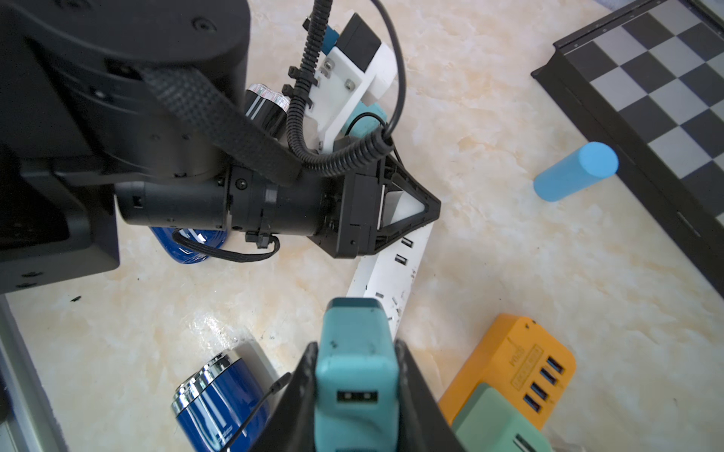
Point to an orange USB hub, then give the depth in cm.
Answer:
(513, 364), 18.9 cm

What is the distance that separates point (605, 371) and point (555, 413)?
0.179 feet

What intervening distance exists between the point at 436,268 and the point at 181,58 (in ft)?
0.757

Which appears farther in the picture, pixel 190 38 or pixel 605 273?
pixel 605 273

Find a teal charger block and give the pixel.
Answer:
(355,344)

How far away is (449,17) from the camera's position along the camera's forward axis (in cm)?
32.4

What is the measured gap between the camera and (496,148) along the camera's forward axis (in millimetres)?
272

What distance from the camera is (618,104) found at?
9.38 inches

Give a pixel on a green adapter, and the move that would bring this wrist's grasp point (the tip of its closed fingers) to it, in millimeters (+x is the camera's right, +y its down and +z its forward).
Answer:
[498,422], offset (84, 61, 52)

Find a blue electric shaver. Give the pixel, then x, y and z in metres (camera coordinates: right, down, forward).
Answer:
[218,403], at (-0.100, 0.130, 0.189)

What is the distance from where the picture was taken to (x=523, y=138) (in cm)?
27.4

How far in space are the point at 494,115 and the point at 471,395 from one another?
10.17 inches

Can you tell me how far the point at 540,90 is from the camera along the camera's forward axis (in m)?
0.290

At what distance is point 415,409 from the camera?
67 millimetres

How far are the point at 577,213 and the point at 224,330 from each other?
355 mm

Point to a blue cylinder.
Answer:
(573, 172)

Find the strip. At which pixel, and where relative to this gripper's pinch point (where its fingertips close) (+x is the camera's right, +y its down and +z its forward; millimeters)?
(392, 274), offset (32, -5, 119)

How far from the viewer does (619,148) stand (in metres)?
0.247

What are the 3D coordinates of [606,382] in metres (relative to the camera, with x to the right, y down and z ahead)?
(0.210, 0.129, 0.210)

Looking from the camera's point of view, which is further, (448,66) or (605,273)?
(448,66)

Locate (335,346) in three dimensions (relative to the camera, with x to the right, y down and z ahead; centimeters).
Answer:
(-0.6, 3.8, 7.9)

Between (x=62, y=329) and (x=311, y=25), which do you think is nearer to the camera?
(x=311, y=25)

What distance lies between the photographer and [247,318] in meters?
0.235
